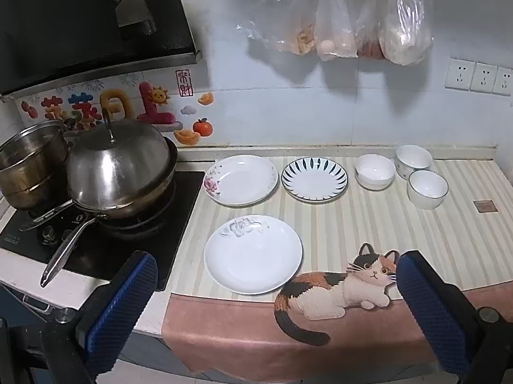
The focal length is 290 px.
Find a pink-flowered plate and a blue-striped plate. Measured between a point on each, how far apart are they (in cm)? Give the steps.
Pink-flowered plate: at (240, 180), depth ≈ 82.2 cm
Blue-striped plate: at (314, 178), depth ≈ 81.1 cm
Difference across the image ≈ 20.6 cm
Depth difference = 82.2 − 81.1 = 1.1 cm
Straight-line distance = √(difference across the image² + depth difference²) = √(20.6² + 1.1²) = 20.6 cm
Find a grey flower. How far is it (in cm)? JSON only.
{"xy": [252, 227], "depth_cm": 67.3}
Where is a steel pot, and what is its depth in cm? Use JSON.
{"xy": [25, 163], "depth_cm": 56.6}
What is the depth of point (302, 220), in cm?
69.5
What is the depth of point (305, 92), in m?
0.76
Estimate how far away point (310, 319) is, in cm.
49.3
